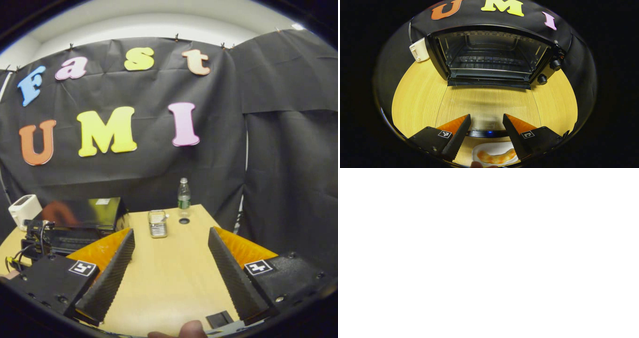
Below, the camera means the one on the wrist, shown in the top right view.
Question: What's the distance from my viewpoint to the spot at [525, 75]?
1) 43.1 cm
2) 20.4 cm
3) 91.1 cm
4) 9.6 cm
Answer: 2) 20.4 cm

Question: Distance from camera to the spot at [487, 95]: does it exceed 34 cm?
1) Yes
2) No
Answer: 2) No

Question: Report the point-to-point distance between the spot at [525, 75] and the spot at [463, 88].
1) 18.9 cm
2) 8.7 cm
Answer: 1) 18.9 cm

Question: What's the camera depth reading for the spot at [455, 127]?
1) 8.8 cm
2) 39.5 cm
3) 4.1 cm
4) 18.6 cm
Answer: 1) 8.8 cm

Question: Which is nearer to the camera, would you say: the spot at [550, 73] or the spot at [536, 111]?
1) the spot at [536, 111]
2) the spot at [550, 73]
Answer: 2) the spot at [550, 73]

Question: what is distance of the spot at [430, 75] to the camera
1) 110.1 cm
2) 10.9 cm
3) 51.0 cm
4) 23.6 cm
Answer: 4) 23.6 cm

